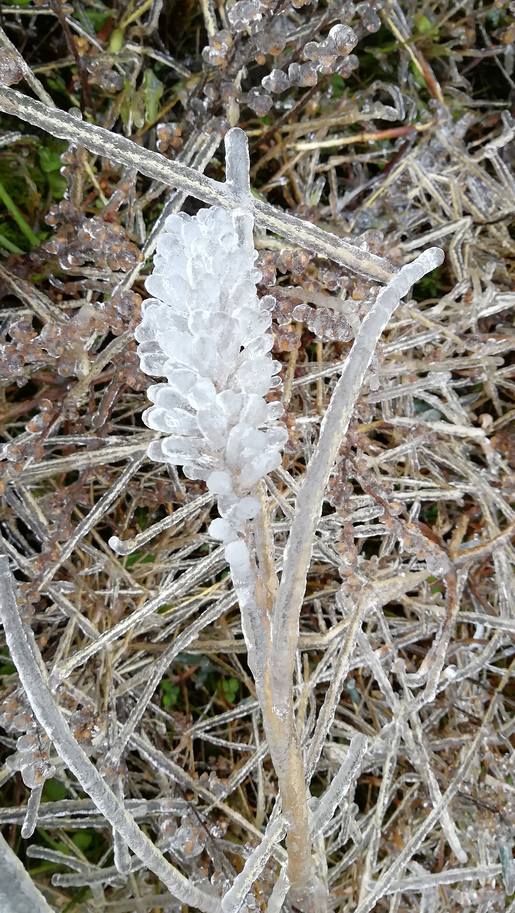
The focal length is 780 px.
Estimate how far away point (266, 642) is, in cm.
21.5
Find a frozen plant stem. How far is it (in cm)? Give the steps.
Pixel: (320, 477)
Edges: (291, 733), (430, 247)
Size in pixels = √((430 − 291)² + (733 − 247)²) = 505 px
Real size ≈ 12.5 cm
Depth = focal length × real size / size in pixels = 780 × 12.5 / 505 = 19.3 cm
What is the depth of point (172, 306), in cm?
19.0
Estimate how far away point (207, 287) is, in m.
0.181
